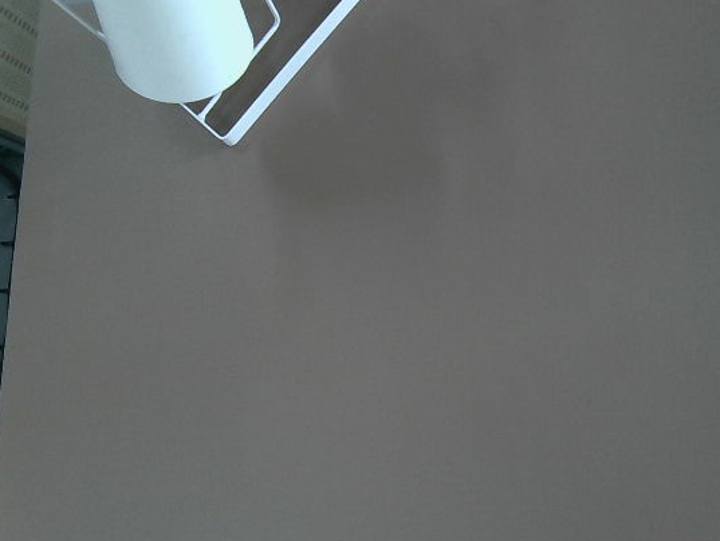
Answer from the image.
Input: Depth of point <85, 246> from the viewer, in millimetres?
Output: 449 millimeters.
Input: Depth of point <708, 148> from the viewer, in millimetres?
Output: 358 millimeters.
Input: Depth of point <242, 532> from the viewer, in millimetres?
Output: 392 millimeters.
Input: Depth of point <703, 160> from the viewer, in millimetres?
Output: 357 millimeters.
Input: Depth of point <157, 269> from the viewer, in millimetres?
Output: 433 millimeters.
